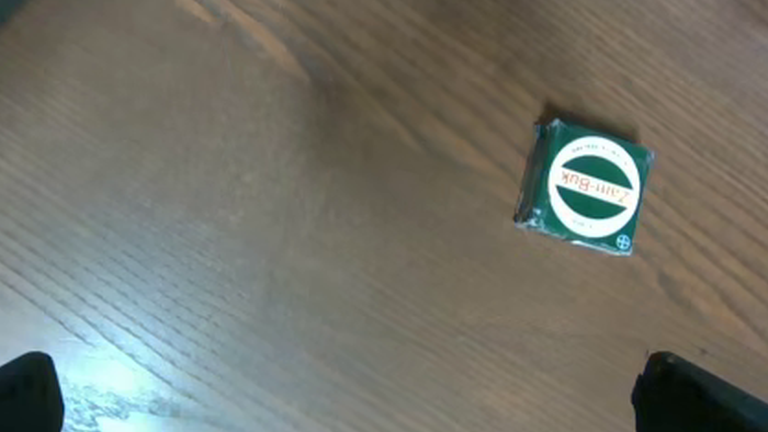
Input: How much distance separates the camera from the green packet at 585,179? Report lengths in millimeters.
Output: About 331 millimeters
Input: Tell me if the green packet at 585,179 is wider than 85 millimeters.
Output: No
